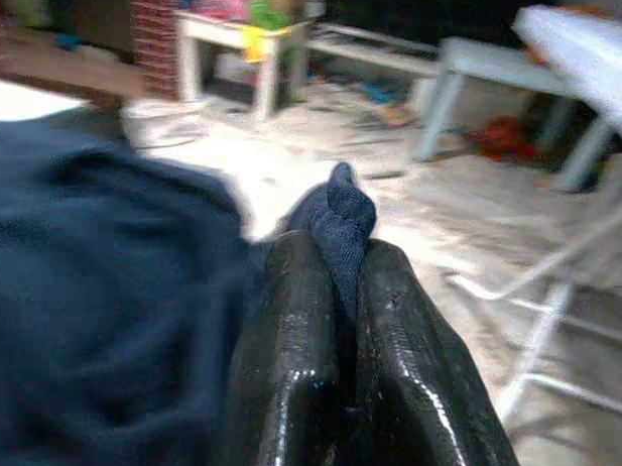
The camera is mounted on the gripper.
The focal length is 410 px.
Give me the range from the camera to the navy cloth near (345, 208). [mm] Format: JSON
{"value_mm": 83}
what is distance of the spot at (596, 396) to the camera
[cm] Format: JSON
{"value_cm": 81.9}
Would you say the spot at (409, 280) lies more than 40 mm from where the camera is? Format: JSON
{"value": true}
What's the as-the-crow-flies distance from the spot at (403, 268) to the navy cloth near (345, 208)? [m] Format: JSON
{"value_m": 0.018}
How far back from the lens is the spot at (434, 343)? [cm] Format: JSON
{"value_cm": 6.0}
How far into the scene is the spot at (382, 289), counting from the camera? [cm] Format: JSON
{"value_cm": 6.8}
